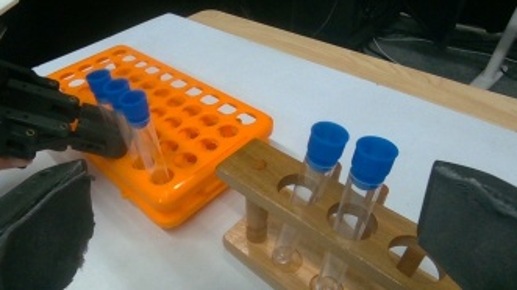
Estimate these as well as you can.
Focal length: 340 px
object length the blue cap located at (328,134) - 2 cm
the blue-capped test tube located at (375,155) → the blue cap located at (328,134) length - 2 cm
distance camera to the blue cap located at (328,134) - 15 cm
